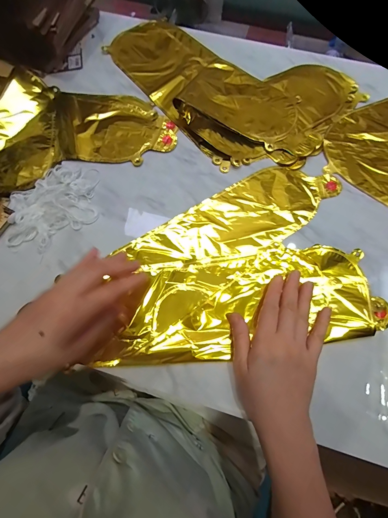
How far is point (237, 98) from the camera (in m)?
0.43
